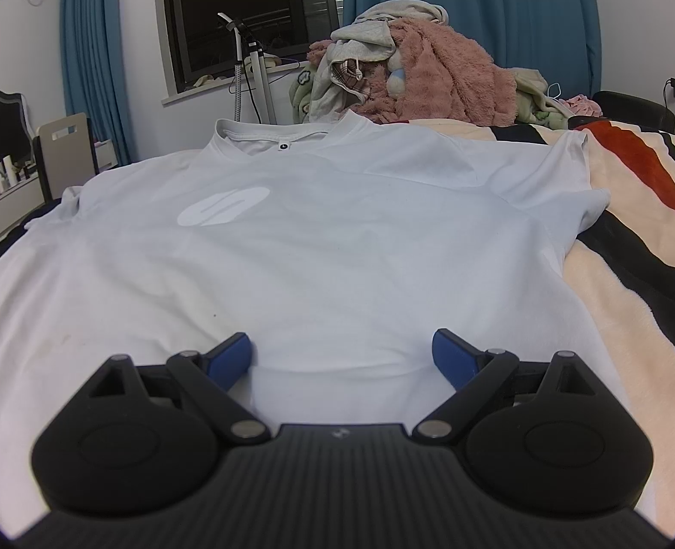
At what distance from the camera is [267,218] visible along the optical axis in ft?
0.806

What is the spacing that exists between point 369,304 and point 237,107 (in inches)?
51.92

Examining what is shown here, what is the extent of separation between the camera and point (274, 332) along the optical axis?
15.2 cm

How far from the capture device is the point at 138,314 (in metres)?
0.163

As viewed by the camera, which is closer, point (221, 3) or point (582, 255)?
point (582, 255)

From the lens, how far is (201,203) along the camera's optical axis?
301mm

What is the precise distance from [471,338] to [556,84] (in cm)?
152.5

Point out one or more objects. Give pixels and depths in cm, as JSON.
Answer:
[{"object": "T-shirt", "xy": [338, 253], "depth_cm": 19.7}]

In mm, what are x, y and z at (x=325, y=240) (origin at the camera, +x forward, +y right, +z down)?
(209, -8, -23)

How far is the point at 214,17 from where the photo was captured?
121.6 cm

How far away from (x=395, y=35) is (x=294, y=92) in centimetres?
55.7

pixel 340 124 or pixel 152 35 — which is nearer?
pixel 340 124

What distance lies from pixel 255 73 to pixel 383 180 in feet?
3.656

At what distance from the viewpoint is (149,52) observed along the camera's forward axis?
4.009ft

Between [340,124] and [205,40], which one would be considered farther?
[205,40]

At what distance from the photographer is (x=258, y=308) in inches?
6.42

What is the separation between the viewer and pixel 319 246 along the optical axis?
20.3 centimetres

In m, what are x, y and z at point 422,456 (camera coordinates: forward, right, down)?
(0.051, 0.016, 0.034)
